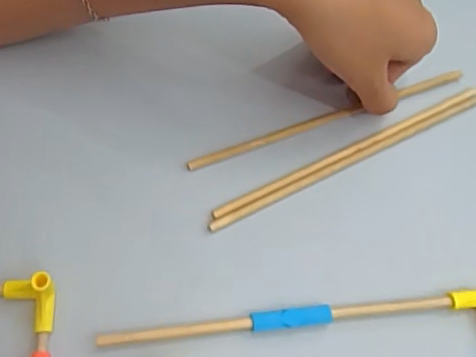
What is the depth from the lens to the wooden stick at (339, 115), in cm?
32.7
